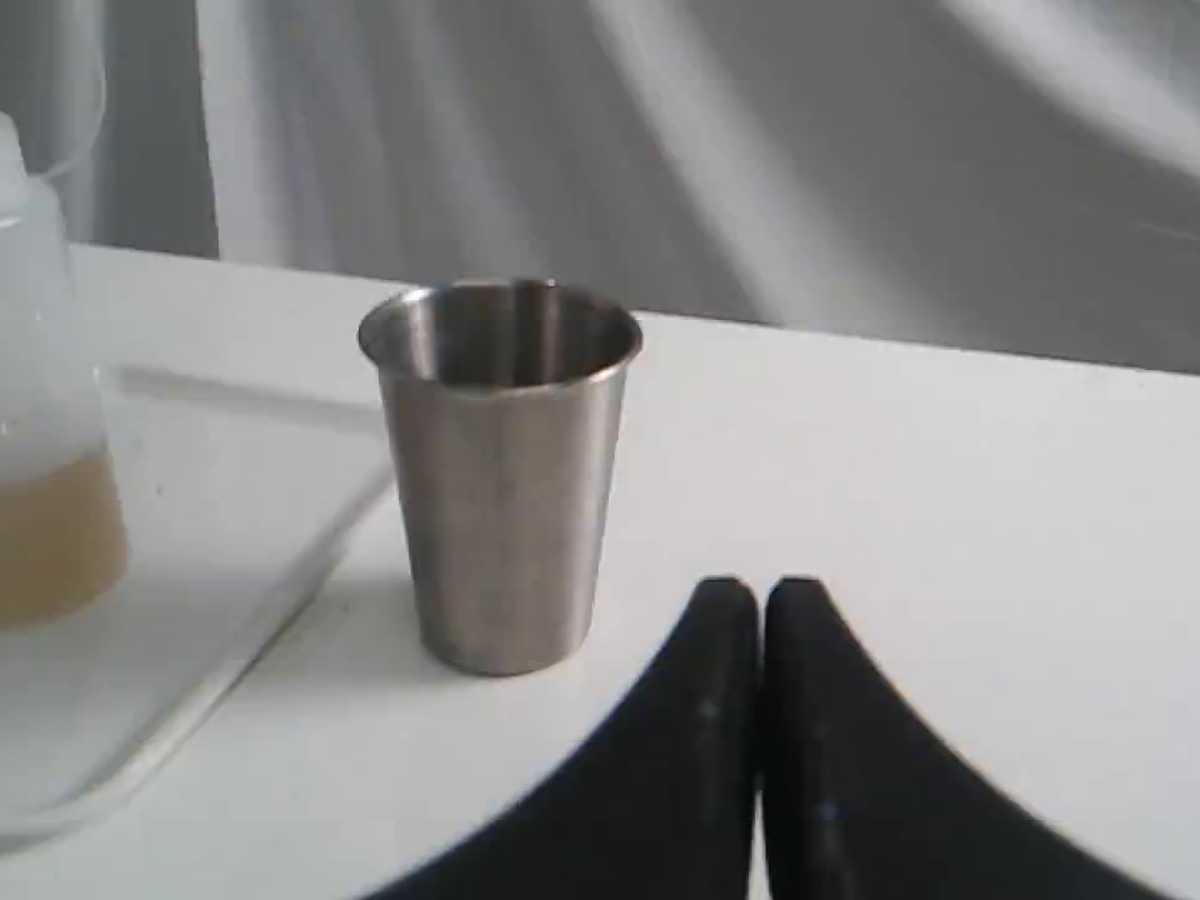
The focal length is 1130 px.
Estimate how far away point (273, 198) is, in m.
1.423
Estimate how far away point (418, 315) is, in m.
0.398
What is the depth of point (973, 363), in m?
0.703
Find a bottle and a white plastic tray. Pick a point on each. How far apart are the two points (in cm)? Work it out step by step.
Bottle: at (34, 504), depth: about 38.9 cm
White plastic tray: at (251, 466), depth: about 51.6 cm
Difference in the image plane: about 1.7 cm
Depth difference = 51.6 - 38.9 = 12.7 cm
Distance = sqrt(difference in the image plane^2 + depth difference^2) = sqrt(1.7^2 + 12.7^2) = 12.8 cm
